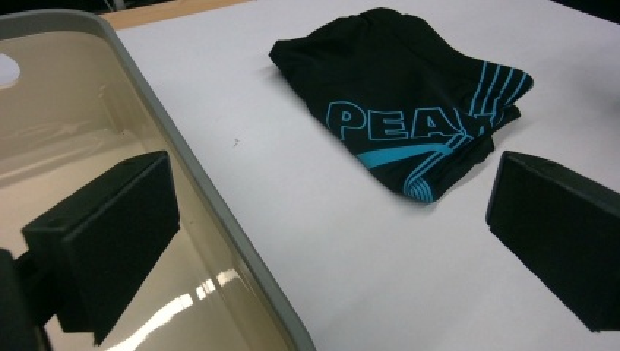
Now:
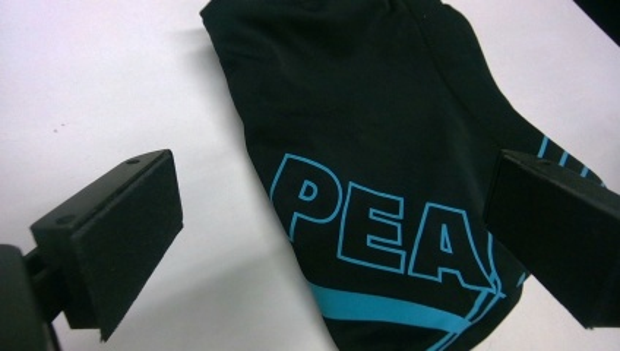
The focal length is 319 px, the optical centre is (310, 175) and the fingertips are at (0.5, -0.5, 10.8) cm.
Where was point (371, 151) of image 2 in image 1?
[377, 94]
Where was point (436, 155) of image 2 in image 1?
[417, 88]
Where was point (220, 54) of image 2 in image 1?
[283, 70]
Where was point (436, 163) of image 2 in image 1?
[418, 91]
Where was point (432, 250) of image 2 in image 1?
[423, 127]
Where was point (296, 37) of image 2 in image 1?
[320, 51]
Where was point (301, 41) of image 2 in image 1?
[323, 52]
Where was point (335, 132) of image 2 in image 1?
[354, 88]
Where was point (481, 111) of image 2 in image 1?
[441, 61]
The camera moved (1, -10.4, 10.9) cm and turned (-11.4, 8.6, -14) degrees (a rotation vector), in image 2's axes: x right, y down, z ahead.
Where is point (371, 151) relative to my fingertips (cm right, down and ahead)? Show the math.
In image 1: (377, 94)
Lens distortion: small
With the camera's turn undone = (377, 94) rotated by (11.4, -8.6, 14) degrees = (358, 40)
Shift in y = 40 - 151 = -111 px
Pixels from centre = 40 - 175 = -135 px
Depth = (focal length * move down - pixels from centre * move ahead) / shift = (319 * (-10.4) - (-135) * 10.9) / (-111) = (-3317.6 - (-1471.5)) / (-111) = -1846.1 / (-111) = 16.6 cm
Right of the camera = (x - centre x) * depth / focal length = (371 - 310) * 16.6 / 319 = 3.2 cm
Down from the camera = (y - centre y) * depth / focal length = (151 - 175) * 16.6 / 319 = -1.2 cm
From the fingertips = (right, down, depth) - fingertips = (3.2, -1.2, 16.6) - (0.5, -0.5, 10.8) = (2.7, -0.7, 5.8) cm
Would the fingertips close on that exact spot? no
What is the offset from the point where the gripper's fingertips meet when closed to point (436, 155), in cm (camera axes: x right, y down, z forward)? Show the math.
In image 1: (417, 88)
Lens distortion: small
With the camera's turn undone = (417, 88) rotated by (11.4, -8.6, 14) degrees = (397, 46)
Shift in y = 46 - 155 = -109 px
Pixels from centre = 46 - 175 = -129 px
Depth = (focal length * move down - pixels from centre * move ahead) / shift = (319 * (-10.4) - (-129) * 10.9) / (-109) = (-3317.6 - (-1406.1)) / (-109) = -1911.5 / (-109) = 17.5 cm
Right of the camera = (x - centre x) * depth / focal length = (436 - 310) * 17.5 / 319 = 6.9 cm
Down from the camera = (y - centre y) * depth / focal length = (155 - 175) * 17.5 / 319 = -1.1 cm
From the fingertips = (right, down, depth) - fingertips = (6.9, -1.1, 17.5) - (0.5, -0.5, 10.8) = (6.4, -0.6, 6.7) cm
Would the fingertips close on that exact spot? no
